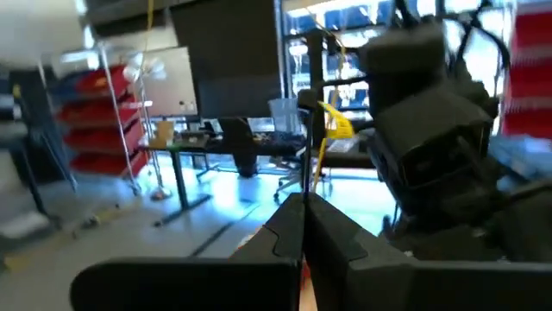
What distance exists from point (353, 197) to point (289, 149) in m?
1.297

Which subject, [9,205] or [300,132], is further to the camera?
[9,205]

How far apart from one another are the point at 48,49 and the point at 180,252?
3353 mm

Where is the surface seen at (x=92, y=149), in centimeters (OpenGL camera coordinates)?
(-238.4, 10.9, -354.8)

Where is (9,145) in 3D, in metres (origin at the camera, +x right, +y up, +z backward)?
(-2.426, 0.116, -2.494)

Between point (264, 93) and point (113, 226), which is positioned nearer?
point (113, 226)

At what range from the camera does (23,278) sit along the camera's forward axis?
216.4 cm

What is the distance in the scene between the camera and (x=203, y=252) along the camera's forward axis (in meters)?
2.354

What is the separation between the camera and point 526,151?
0.980m

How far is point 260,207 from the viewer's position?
10.277ft

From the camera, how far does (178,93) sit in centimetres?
364.3

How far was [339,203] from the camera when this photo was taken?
113.47 inches

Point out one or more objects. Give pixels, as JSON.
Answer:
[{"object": "thin dark strip", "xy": [308, 130]}]

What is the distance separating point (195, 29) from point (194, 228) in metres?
2.432

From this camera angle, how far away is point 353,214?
2.617 meters

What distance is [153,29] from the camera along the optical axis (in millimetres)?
3648

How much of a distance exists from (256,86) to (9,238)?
290.9 cm

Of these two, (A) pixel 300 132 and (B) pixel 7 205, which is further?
(B) pixel 7 205
